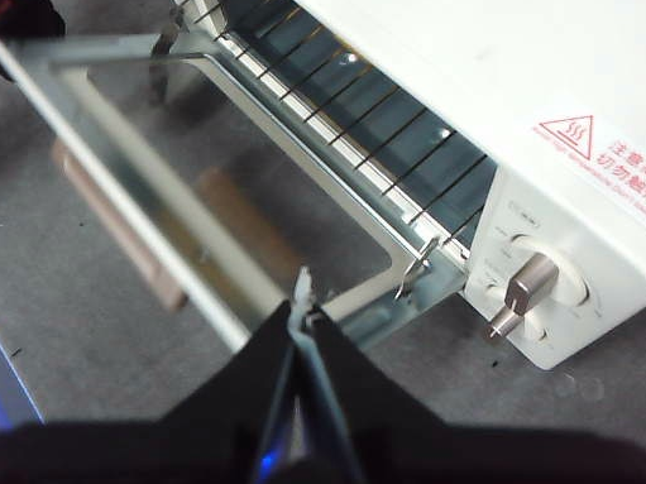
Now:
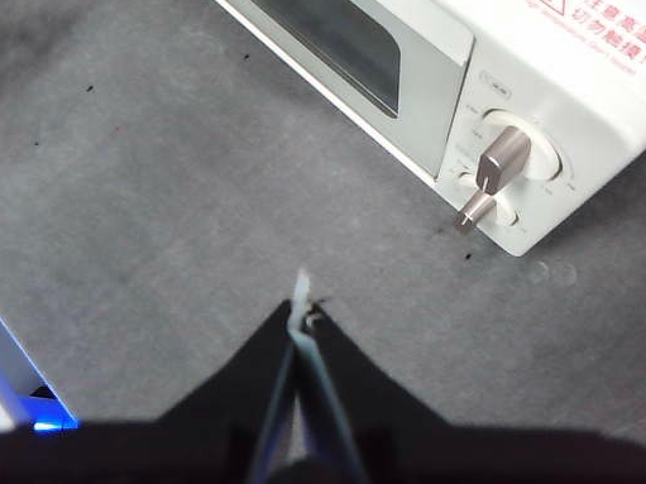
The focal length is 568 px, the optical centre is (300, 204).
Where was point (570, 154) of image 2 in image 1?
[597, 285]
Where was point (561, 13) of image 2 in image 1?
[587, 157]
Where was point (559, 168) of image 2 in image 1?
[586, 296]
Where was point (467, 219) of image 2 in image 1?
[495, 332]
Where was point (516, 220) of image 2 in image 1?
[544, 336]
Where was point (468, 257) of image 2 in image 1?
[495, 364]
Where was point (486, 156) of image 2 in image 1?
[514, 280]
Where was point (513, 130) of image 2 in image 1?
[542, 257]
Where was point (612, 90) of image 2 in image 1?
[636, 232]
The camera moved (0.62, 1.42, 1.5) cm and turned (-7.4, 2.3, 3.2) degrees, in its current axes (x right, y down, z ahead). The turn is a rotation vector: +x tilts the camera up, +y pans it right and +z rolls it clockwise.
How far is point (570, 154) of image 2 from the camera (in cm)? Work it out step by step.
Same point in image 1: (597, 285)
Lens distortion: small
With the camera's turn undone = (597, 285) rotated by (7.4, -2.3, -3.2) degrees = (568, 195)
Parallax in y = 195 − 154 = 41 px
Pixels from centre = 195 − 204 = -9 px
Depth = (focal length × move down − pixels from centre × move ahead) ÷ parallax = (568 × 1.42 − (-9) × 1.5) ÷ 41 = (806.56 − (-13.5)) ÷ 41 = 820.06 ÷ 41 = 20.0 cm
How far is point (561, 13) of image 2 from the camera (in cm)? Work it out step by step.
Same point in image 1: (587, 157)
Lens distortion: small
With the camera's turn undone = (587, 157) rotated by (7.4, -2.3, -3.2) degrees = (559, 68)
Parallax in y = 68 − 13 = 55 px
Pixels from centre = 68 − 204 = -136 px
Depth = (focal length × move down − pixels from centre × move ahead) ÷ parallax = (568 × 1.42 − (-136) × 1.5) ÷ 55 = (806.56 − (-204)) ÷ 55 = 1010.56 ÷ 55 = 18.4 cm
